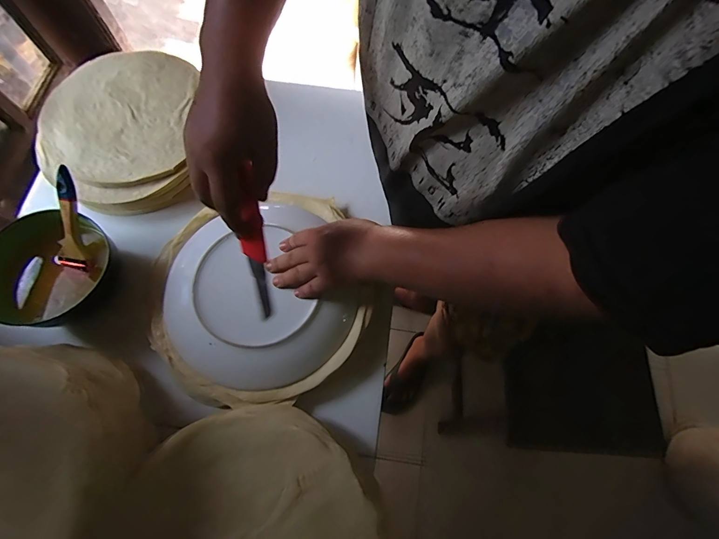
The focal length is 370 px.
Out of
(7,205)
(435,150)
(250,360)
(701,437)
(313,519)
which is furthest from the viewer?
(701,437)

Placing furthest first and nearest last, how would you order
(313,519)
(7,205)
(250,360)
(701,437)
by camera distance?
(701,437) > (7,205) > (250,360) > (313,519)

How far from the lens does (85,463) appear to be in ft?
1.20

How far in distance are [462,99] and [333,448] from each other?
15.18 inches

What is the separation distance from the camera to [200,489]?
410 millimetres

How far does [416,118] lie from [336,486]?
399 mm

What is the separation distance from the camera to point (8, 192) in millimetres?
631

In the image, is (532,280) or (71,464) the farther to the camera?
(71,464)

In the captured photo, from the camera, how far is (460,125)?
292 millimetres

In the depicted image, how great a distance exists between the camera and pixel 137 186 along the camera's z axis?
0.55m

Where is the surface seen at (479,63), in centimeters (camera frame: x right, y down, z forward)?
(7.8, -13.3, 23.9)

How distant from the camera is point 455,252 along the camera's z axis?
1.042 feet

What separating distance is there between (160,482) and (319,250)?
11.98 inches

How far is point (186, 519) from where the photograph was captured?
1.311 ft

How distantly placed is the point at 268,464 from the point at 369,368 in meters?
0.17

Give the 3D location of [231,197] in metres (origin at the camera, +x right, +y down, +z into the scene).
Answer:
(-0.122, -0.068, 0.351)

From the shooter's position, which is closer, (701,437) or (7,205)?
(7,205)

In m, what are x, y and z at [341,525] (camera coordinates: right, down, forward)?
(-0.020, 0.283, 0.407)

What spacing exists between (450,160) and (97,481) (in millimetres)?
460

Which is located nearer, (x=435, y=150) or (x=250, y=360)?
(x=435, y=150)

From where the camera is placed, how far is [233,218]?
36.2 centimetres

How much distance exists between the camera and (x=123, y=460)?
38.3 cm

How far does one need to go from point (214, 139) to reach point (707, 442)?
1.41 metres
